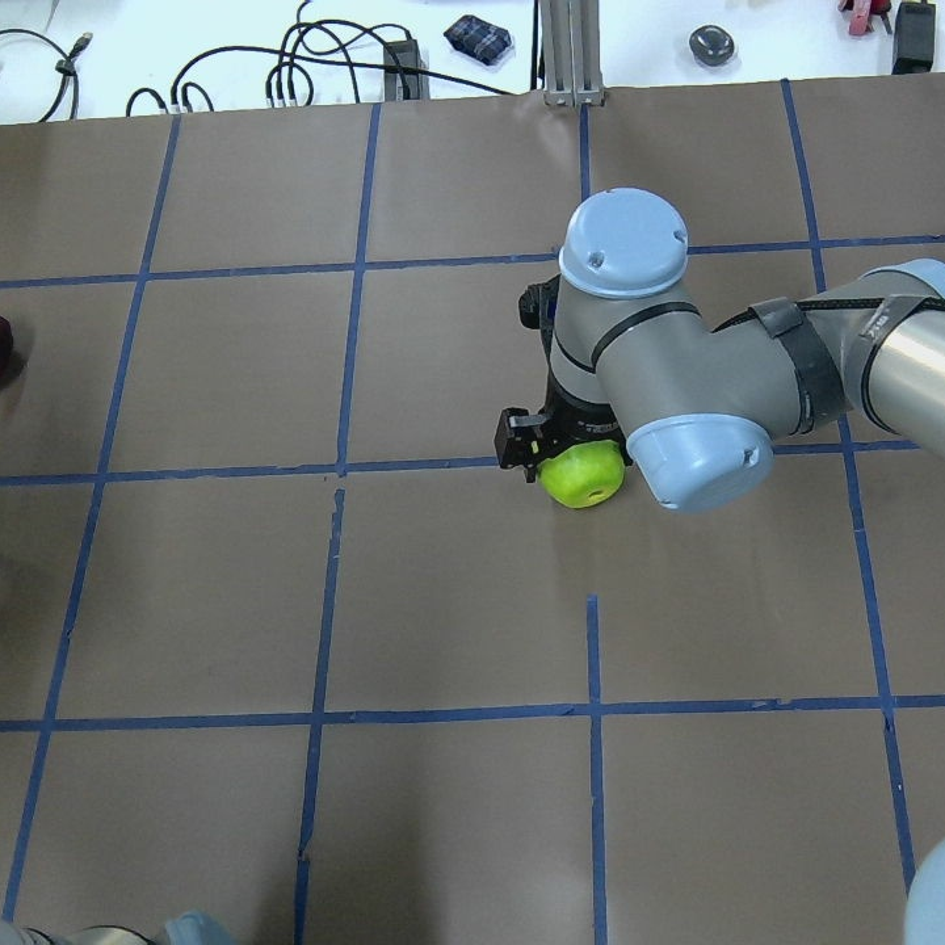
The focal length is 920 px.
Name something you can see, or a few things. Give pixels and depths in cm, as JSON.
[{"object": "aluminium frame post", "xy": [570, 30], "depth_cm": 97.3}, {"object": "grey computer mouse", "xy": [712, 45], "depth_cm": 119.5}, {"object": "black power adapter", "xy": [915, 22], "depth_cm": 117.9}]
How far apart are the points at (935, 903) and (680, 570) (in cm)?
60.0
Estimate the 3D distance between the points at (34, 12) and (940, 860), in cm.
157.2
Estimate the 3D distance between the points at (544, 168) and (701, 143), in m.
0.181
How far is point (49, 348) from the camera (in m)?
0.979
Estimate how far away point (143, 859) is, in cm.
75.7
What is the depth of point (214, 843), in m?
0.759
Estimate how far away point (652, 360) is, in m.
0.535
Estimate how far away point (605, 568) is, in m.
0.837
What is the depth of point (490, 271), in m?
0.984
